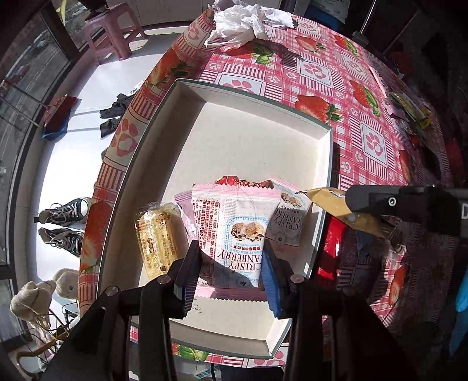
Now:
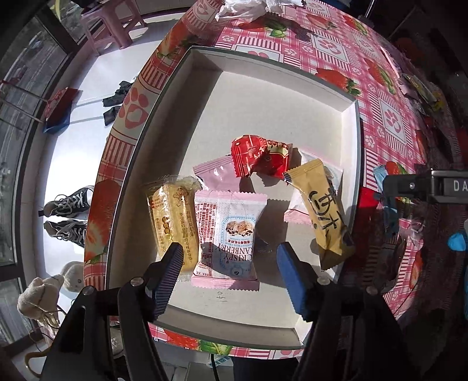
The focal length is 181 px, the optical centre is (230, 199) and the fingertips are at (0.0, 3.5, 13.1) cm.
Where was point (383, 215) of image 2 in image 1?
[355, 238]
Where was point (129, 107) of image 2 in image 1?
[120, 137]
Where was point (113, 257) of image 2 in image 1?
[104, 269]
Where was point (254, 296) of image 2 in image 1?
[227, 309]
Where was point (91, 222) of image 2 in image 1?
[86, 237]
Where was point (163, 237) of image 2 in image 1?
[149, 255]
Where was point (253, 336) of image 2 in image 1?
[227, 345]
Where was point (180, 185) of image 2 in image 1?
[162, 211]
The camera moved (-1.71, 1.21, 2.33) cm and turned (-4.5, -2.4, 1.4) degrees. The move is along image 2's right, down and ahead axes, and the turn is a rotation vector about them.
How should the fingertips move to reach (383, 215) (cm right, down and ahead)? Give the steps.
In image 1: (355, 238)
Lens distortion: too large to triangulate
Estimated depth ~ 17.3 cm
Right of the camera ~ 20.0 cm
Down from the camera ~ 2.1 cm
Offset = (right, down, depth) - fingertips = (20.0, 2.1, 17.3) - (0.0, 3.5, 13.1) = (20.0, -1.4, 4.2) cm
Is that point where the fingertips would close? no
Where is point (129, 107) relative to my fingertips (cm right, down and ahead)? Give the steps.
In image 1: (120, 137)
Lens distortion: too large to triangulate
Estimated depth ~ 14.7 cm
Right of the camera ~ -10.5 cm
Down from the camera ~ -9.4 cm
Offset = (right, down, depth) - fingertips = (-10.5, -9.4, 14.7) - (0.0, 3.5, 13.1) = (-10.5, -12.9, 1.6) cm
Is that point where the fingertips would close? no
